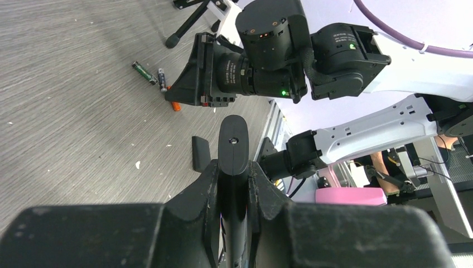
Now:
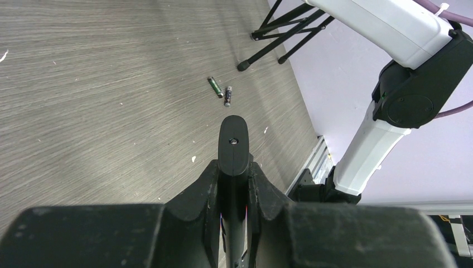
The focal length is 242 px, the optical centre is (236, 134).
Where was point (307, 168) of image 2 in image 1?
[266, 137]
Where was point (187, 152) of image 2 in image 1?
[127, 159]
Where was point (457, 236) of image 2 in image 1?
[403, 162]
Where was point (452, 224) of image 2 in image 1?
[399, 153]
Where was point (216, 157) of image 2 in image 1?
[165, 155]
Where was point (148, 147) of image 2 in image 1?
[71, 169]
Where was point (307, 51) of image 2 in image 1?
hidden
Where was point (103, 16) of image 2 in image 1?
out of view
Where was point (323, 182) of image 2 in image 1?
[284, 147]
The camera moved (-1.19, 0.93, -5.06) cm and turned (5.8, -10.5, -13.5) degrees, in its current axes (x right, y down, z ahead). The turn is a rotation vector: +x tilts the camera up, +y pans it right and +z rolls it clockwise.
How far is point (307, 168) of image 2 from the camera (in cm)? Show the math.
Match in image 1: (266, 137)
Lens distortion: small
Without the rotation = (266, 137) rotated by (-5.8, 10.5, 13.5) degrees = (308, 175)
Disparity in y = 175 − 168 = 7 px, too small to triangulate
Depth by eye ≈ 68.4 cm
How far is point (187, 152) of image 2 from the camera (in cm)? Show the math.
Match in image 1: (127, 159)
Lens distortion: small
Without the rotation = (127, 159) rotated by (-5.8, 10.5, 13.5) degrees = (170, 162)
Disparity in x = 170 − 187 = -17 px
Pixels from centre = 170 − 236 = -66 px
Depth = (focal length × move right − pixels from centre × move ahead) ÷ disparity = (242 × (-1.19) − (-66) × (-5.06)) ÷ (-17) = (-287.98 − 333.96) ÷ (-17) = -621.94 ÷ (-17) = 36.6 cm
